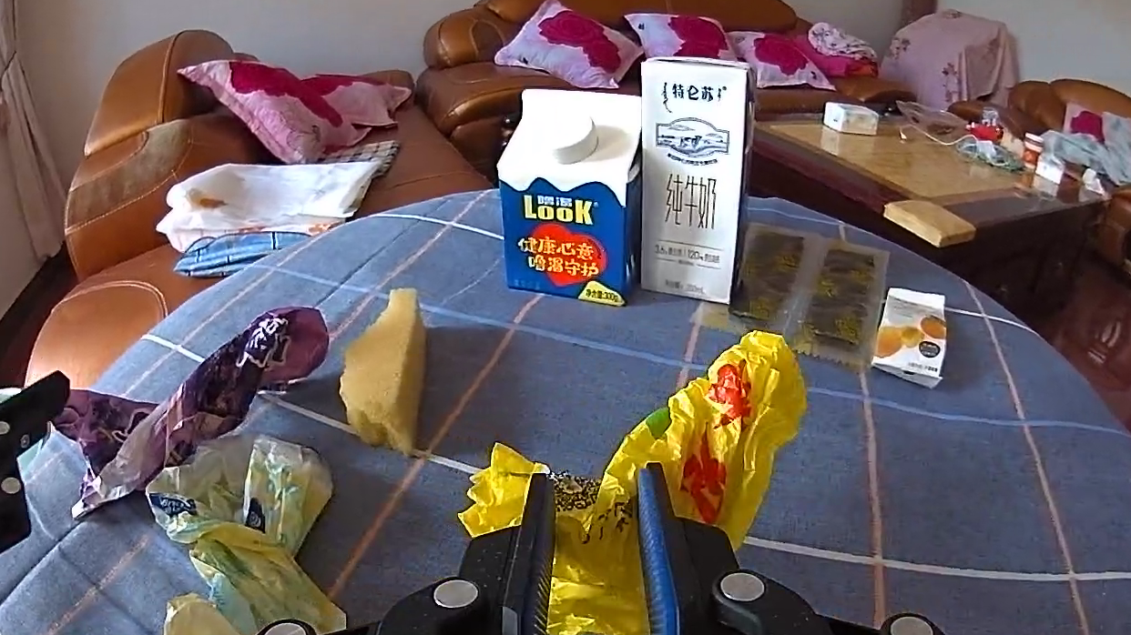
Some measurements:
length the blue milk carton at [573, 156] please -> approx. 11.1 centimetres
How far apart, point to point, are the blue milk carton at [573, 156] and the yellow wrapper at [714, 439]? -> approx. 17.9 centimetres
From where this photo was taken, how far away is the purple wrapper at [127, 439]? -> approx. 16.1 centimetres
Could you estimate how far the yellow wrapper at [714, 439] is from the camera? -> approx. 13.2 centimetres
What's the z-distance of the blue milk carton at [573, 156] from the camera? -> approx. 26.5 centimetres
